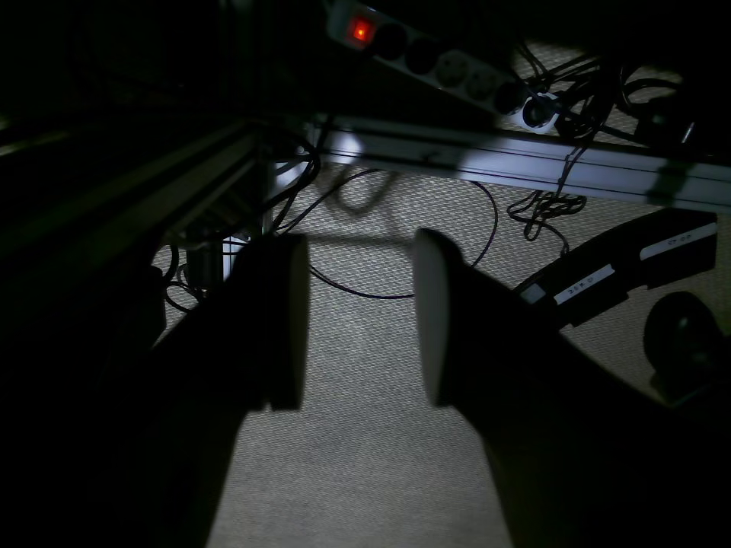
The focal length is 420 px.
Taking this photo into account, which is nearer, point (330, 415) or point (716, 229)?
point (716, 229)

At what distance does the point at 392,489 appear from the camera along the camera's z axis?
114.0cm

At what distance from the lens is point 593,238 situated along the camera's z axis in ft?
2.489

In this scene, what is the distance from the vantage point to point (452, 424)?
103.1 cm

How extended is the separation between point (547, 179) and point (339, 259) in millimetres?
397

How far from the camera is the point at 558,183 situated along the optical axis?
61.8cm

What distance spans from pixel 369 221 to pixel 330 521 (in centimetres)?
92.3

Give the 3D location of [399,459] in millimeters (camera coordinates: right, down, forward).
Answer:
(87, 483, 1089)

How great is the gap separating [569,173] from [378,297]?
0.427 m

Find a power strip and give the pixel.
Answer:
(431,64)

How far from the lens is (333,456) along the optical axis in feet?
3.565

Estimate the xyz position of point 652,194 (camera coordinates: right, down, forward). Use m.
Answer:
(0.406, -0.113, 0.598)

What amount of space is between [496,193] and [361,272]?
0.296 metres

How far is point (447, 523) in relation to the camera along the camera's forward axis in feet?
3.921

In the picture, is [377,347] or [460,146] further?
[377,347]

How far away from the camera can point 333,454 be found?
1.084 metres

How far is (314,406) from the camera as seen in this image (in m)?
1.006
